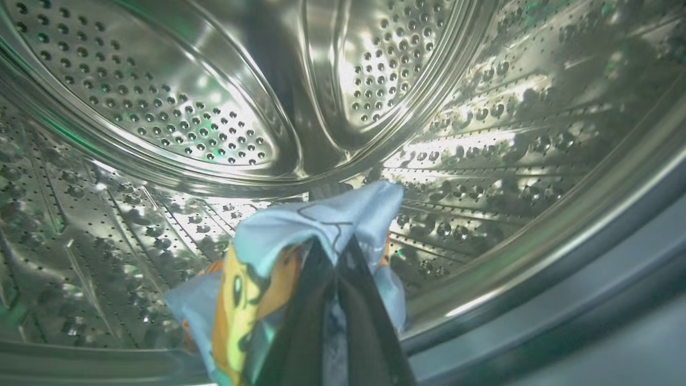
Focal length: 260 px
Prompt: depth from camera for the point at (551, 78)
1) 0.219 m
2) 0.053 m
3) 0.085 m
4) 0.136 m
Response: 1

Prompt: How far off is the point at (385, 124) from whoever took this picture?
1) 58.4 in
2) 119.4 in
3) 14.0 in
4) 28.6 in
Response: 3

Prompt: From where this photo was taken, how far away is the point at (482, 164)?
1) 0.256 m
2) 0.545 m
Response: 1

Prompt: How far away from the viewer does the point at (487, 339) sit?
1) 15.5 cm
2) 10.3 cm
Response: 2

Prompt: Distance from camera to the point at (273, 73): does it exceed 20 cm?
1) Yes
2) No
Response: 1

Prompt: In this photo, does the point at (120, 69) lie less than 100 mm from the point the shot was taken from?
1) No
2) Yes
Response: 1

